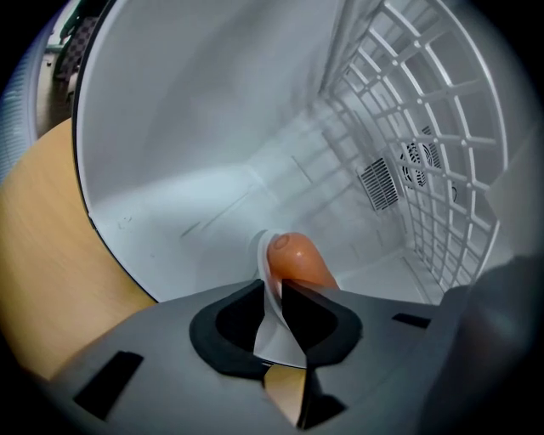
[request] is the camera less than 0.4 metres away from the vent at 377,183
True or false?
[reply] true
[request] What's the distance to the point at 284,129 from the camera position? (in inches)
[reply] 6.6 inches
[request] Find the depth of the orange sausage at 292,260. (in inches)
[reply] 4.2 inches
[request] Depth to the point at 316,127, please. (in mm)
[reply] 160 millimetres
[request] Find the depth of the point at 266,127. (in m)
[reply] 0.137 metres
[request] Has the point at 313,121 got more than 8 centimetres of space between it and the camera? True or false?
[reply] true
